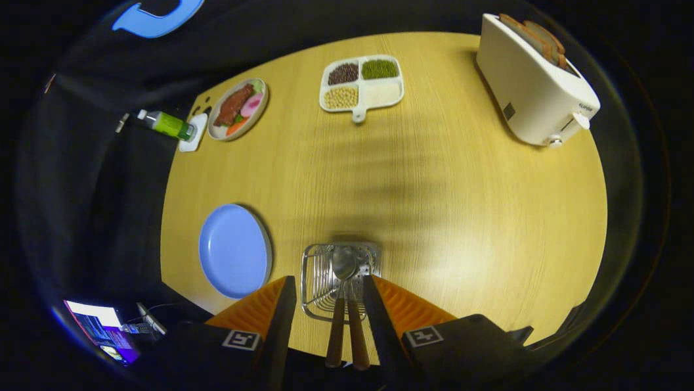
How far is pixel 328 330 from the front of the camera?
0.277 metres

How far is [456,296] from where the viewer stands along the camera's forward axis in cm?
23.0

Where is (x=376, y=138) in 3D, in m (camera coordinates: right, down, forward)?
(0.047, -0.101, 0.325)

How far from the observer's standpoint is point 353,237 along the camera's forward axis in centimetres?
30.5

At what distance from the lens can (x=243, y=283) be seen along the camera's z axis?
1.121ft

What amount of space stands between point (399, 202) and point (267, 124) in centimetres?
33.7

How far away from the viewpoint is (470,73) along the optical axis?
0.279 meters

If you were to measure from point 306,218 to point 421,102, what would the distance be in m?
0.287

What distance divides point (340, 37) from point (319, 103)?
0.284 meters

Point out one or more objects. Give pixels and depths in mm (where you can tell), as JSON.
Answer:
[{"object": "round pale-blue plate", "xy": [235, 250], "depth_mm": 369}, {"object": "white toaster", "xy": [534, 83]}, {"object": "silver wire cutlery holder", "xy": [331, 277]}, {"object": "yellow wood-grain table", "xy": [462, 213], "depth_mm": 253}]

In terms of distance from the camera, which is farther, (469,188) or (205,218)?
(205,218)

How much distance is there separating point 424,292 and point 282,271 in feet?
0.749

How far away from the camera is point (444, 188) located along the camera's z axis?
269 millimetres

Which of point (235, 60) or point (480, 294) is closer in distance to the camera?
point (480, 294)

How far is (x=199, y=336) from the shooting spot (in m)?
0.049

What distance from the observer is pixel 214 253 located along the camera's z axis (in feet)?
1.254

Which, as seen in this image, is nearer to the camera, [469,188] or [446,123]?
[469,188]

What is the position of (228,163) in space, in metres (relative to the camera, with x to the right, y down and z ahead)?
(-0.273, -0.085, 0.442)
